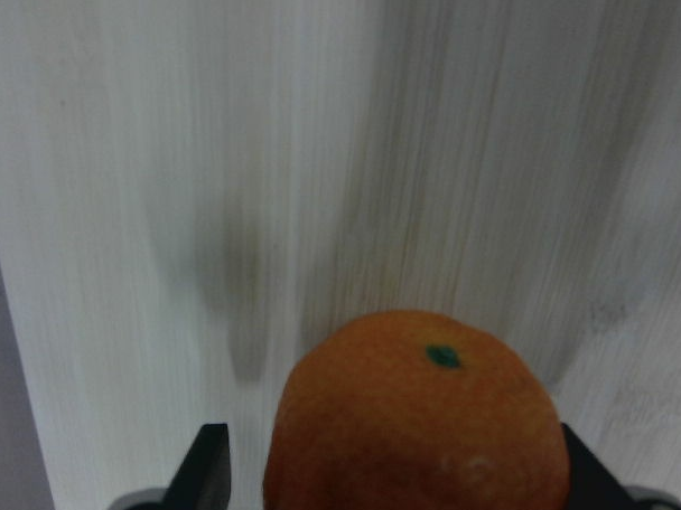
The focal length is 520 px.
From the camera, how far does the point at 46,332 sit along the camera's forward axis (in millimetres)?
147

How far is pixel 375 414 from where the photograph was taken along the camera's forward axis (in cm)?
10.3

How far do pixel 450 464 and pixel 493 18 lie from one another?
0.311 feet

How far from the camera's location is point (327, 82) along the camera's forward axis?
0.392ft

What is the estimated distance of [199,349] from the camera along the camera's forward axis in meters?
0.15

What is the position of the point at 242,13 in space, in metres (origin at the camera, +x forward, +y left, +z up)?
(0.113, 0.021, 0.053)

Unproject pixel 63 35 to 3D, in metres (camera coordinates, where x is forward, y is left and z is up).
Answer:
(0.114, 0.061, 0.049)

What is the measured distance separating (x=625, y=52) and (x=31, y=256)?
0.16 meters

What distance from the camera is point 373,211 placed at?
0.439 feet

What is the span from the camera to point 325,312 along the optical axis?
0.15 meters

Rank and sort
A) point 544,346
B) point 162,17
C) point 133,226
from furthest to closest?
point 544,346
point 133,226
point 162,17

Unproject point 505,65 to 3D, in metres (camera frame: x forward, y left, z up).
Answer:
(0.119, -0.038, 0.044)

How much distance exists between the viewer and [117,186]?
12.9 centimetres

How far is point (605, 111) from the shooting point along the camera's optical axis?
0.410ft

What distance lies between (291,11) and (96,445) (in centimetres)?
14.3

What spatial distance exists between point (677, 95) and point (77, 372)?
0.582ft

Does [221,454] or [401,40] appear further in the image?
[221,454]

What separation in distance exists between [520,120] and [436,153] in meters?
0.02

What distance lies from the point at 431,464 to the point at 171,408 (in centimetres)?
9.4

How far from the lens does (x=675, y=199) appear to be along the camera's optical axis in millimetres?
136

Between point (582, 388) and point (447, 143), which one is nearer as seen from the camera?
point (447, 143)

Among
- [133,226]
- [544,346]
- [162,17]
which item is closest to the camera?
[162,17]

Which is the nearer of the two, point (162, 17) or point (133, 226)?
point (162, 17)
